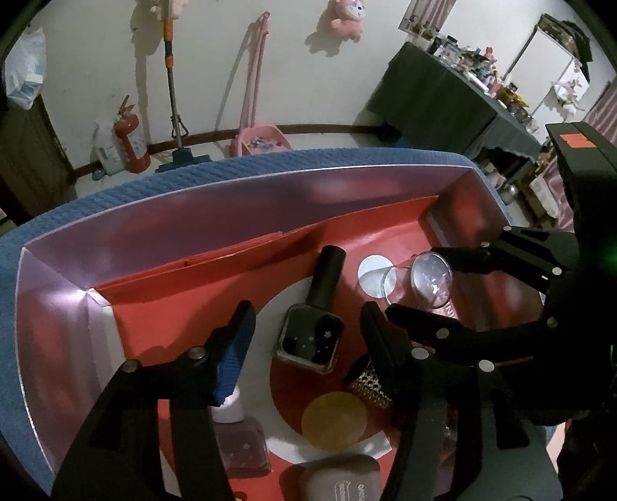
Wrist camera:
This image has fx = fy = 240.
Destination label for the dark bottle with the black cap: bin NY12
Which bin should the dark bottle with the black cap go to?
It should go to bin NY12.
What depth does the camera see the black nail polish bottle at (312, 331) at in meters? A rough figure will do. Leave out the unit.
0.12
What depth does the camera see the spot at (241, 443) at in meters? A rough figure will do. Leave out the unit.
0.09
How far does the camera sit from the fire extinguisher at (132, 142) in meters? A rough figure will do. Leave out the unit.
0.81
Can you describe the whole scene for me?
A black gripper reaches over an open container with a red and white inside that holds small bottles and other little items. The container rests on a blue fabric surface. Behind it is a room with pale walls, cleaning tools on the floor and a cluttered table covered in dark cloth.
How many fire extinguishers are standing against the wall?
There is one fire extinguisher against the wall.
